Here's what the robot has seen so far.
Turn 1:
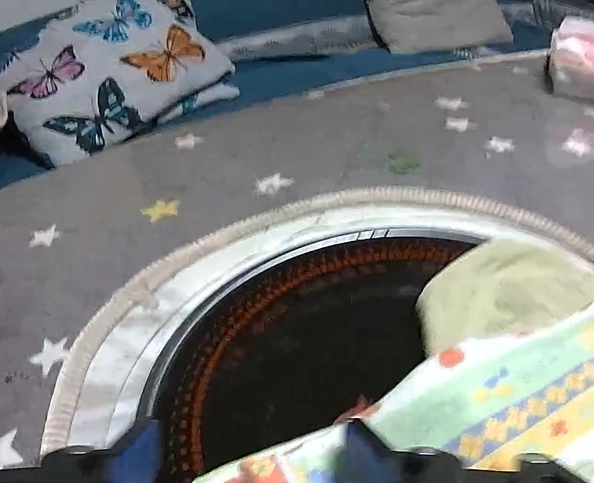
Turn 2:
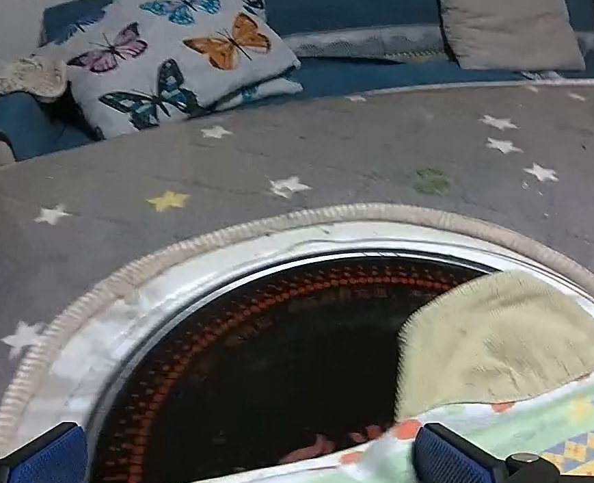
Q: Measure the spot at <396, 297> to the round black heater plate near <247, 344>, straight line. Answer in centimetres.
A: 7.3
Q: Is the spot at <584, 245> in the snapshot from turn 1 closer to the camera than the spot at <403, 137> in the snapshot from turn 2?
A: Yes
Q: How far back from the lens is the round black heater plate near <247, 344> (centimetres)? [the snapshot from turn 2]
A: 21.4
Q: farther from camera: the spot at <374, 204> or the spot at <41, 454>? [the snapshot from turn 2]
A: spot at <374, 204>
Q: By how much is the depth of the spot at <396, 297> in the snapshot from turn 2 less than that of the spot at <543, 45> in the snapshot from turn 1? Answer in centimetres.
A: 154.8
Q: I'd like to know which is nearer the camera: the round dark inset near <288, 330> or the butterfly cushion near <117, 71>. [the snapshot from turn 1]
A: round dark inset
